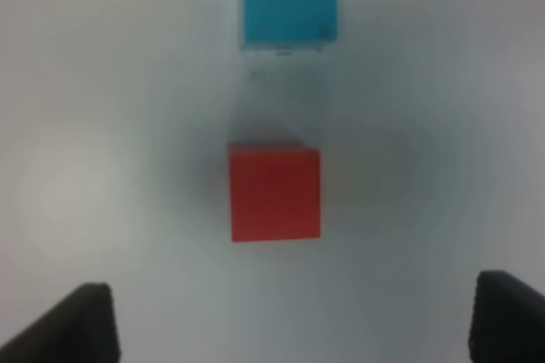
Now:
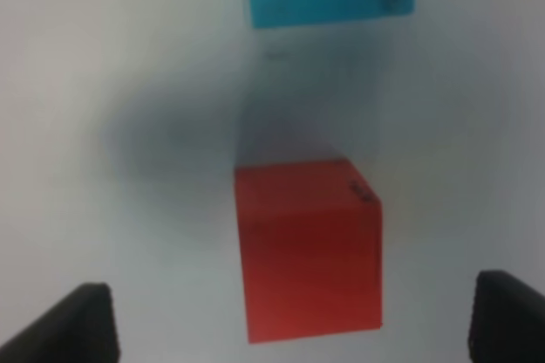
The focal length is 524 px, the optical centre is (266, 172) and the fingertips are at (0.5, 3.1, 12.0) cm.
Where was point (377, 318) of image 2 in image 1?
[316, 230]
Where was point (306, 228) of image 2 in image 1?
[272, 164]
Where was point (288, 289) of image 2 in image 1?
[259, 204]
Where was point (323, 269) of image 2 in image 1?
[282, 192]
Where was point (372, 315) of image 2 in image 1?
[313, 226]
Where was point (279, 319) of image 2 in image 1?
[253, 226]
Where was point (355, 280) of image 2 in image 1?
[302, 201]
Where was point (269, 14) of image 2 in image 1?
[255, 35]
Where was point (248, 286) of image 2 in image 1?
[233, 202]
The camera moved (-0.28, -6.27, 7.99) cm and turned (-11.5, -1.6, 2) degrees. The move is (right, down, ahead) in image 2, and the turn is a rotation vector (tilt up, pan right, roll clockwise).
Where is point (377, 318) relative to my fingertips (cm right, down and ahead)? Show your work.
Same point in image 1: (316, 230)
Lens distortion: small
Without the rotation = (316, 230) rotated by (11.5, 1.6, -2) degrees = (331, 122)
Parallax in y = 122 − 318 = -196 px
Pixels from centre = 122 − 172 = -50 px
Depth = (focal length × move down − pixels from centre × move ahead) / parallax = (524 × (-6.27) − (-50) × 7.99) / (-196) = (-3285.48 − (-399.5)) / (-196) = -2885.98 / (-196) = 14.7 cm
Right of the camera = (x − centre x) × depth / focal length = (377 − 266) × 14.7 / 524 = 3.1 cm
Down from the camera = (y − centre y) × depth / focal length = (318 − 172) × 14.7 / 524 = 4.1 cm
Offset = (right, down, depth) − fingertips = (3.1, 4.1, 14.7) − (0.5, 3.1, 12.0) = (2.6, 1.0, 2.7) cm
Would closing now pinch that exact spot? no
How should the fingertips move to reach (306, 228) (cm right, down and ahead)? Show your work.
Same point in image 1: (272, 164)
Lens distortion: small
Without the rotation = (272, 164) rotated by (11.5, 1.6, -2) degrees = (285, 57)
Parallax in y = 57 − 228 = -171 px
Pixels from centre = 57 − 172 = -115 px
Depth = (focal length × move down − pixels from centre × move ahead) / parallax = (524 × (-6.27) − (-115) × 7.99) / (-171) = (-3285.48 − (-918.85)) / (-171) = -2366.63 / (-171) = 13.8 cm
Right of the camera = (x − centre x) × depth / focal length = (306 − 266) × 13.8 / 524 = 1.1 cm
Down from the camera = (y − centre y) × depth / focal length = (228 − 172) × 13.8 / 524 = 1.5 cm
Offset = (right, down, depth) − fingertips = (1.1, 1.5, 13.8) − (0.5, 3.1, 12.0) = (0.6, -1.6, 1.8) cm
Would closing now pinch that exact spot? no
